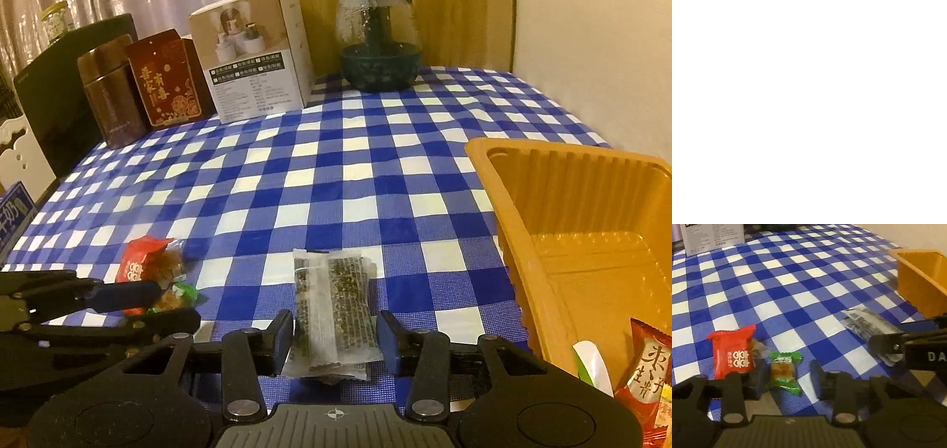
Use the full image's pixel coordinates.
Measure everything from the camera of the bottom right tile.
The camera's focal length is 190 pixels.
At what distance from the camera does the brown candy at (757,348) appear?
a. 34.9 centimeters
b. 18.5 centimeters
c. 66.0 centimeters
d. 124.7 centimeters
b
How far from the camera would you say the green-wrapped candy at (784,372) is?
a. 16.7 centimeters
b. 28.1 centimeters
a
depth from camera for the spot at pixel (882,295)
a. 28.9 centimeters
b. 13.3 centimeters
a
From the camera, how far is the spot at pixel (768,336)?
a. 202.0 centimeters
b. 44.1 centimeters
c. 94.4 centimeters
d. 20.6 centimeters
d
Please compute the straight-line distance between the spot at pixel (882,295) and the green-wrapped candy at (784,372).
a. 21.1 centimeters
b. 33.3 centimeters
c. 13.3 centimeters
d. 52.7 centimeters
a
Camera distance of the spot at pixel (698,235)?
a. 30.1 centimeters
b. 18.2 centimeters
a
